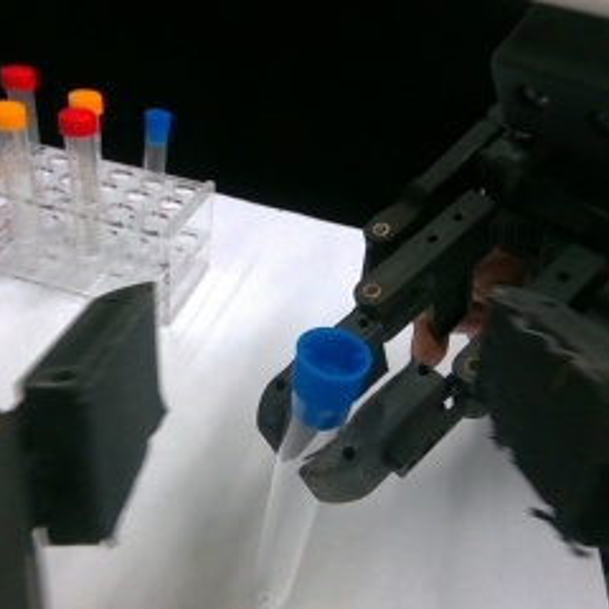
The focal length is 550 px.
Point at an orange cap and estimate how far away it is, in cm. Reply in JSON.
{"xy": [6, 110], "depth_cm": 32.5}
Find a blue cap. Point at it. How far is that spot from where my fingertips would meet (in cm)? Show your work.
Where the fingertips would meet: at (316, 342), depth ≈ 11.4 cm
Blue cap: at (333, 361), depth ≈ 13.0 cm
Forward = object depth - fingertip depth = 13.0 - 11.4 = 1.6 cm
Right of the fingertips ≈ 0.5 cm
Down from the fingertips ≈ 0.6 cm
Total distance = √(forward² + right² + down²) = √(1.6² + 0.5² + 0.6²) = 1.8 cm
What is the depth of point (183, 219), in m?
0.353
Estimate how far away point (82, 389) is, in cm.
7.1
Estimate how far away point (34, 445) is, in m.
0.073
